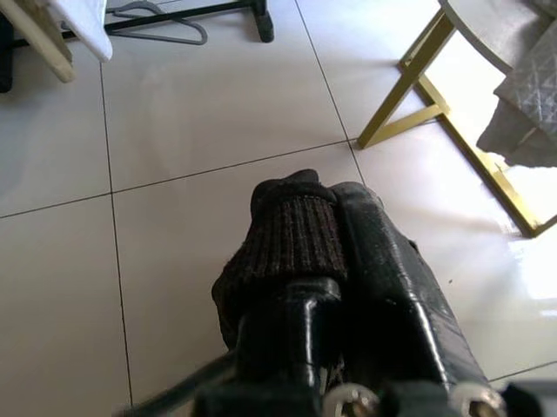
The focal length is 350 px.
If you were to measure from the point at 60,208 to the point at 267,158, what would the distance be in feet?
1.57

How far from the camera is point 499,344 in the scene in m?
0.69

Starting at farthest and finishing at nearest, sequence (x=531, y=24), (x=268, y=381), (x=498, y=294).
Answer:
(x=498, y=294), (x=531, y=24), (x=268, y=381)

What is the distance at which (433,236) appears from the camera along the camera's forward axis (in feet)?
2.51

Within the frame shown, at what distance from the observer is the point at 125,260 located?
2.397ft

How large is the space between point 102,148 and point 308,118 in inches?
19.67

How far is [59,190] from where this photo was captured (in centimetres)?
78.2

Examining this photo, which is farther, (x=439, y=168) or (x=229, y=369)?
(x=439, y=168)

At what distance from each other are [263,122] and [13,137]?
60.5 centimetres

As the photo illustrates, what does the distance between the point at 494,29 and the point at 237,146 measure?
55.8 cm

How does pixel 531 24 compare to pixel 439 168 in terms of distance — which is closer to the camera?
pixel 531 24

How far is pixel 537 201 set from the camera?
0.79m

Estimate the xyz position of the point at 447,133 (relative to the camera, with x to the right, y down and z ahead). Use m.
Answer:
(0.418, -0.174, 0.849)

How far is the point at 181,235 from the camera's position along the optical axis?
75.2 centimetres

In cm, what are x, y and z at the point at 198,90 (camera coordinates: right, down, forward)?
(-20.1, -28.5, 86.9)

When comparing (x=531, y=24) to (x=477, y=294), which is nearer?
(x=531, y=24)

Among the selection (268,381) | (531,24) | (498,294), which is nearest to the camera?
(268,381)

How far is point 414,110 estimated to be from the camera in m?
0.86

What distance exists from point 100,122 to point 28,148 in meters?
0.18

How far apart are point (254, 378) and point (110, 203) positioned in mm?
797

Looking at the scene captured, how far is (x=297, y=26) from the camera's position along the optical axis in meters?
0.94

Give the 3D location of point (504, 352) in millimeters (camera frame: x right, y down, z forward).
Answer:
(454, 299, 688)

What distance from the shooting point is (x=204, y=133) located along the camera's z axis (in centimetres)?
83.2
